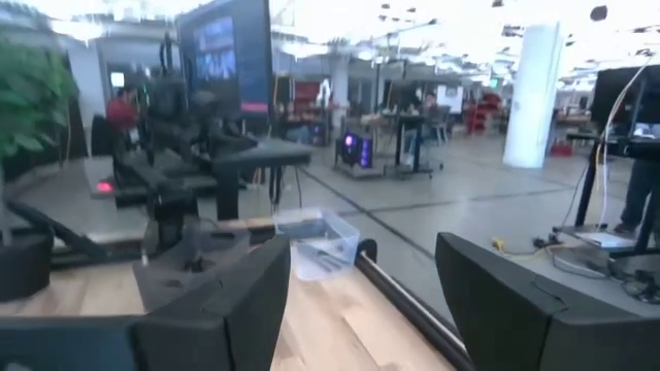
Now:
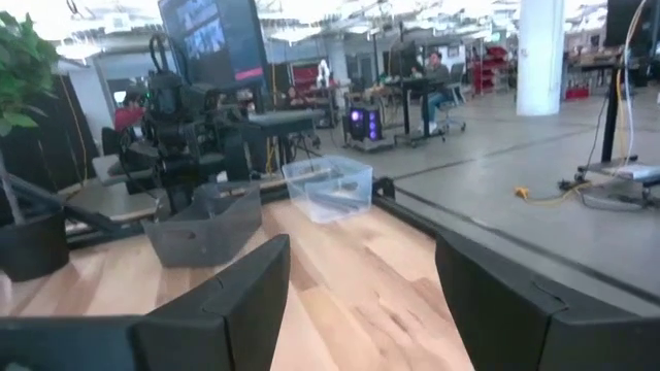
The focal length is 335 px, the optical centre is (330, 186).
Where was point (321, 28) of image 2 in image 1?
[328, 48]
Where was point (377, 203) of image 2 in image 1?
[360, 266]
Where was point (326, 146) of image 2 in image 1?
[316, 164]
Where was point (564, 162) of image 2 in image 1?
[541, 219]
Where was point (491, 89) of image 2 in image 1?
[482, 132]
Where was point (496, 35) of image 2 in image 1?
[494, 81]
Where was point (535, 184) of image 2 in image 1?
[511, 238]
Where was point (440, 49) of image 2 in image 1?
[439, 87]
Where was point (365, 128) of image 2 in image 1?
[357, 154]
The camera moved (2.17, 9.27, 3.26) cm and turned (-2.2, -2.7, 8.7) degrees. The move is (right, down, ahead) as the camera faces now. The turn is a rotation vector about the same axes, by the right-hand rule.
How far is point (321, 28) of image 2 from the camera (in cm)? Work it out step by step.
Same point in image 1: (328, 48)
Lens distortion: small
With the camera's turn undone = (328, 48) rotated by (2.2, 2.7, -8.7) degrees = (322, 34)
Disparity in y = 34 - 28 = 6 px, too small to triangulate
Depth by eye ≈ 485.0 cm
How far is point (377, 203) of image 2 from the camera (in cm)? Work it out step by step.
Same point in image 1: (360, 266)
Lens distortion: small
With the camera's turn undone = (360, 266) rotated by (2.2, 2.7, -8.7) degrees = (386, 246)
Disparity in y = 246 - 203 = 43 px
Pixels from centre = 246 - 186 = 60 px
Depth = (focal length * move down - pixels from centre * move ahead) / disparity = (335 * 9.27 - 60 * 3.26) / 43 = (3105.45 - 195.6) / 43 = 2909.85 / 43 = 67.7 cm
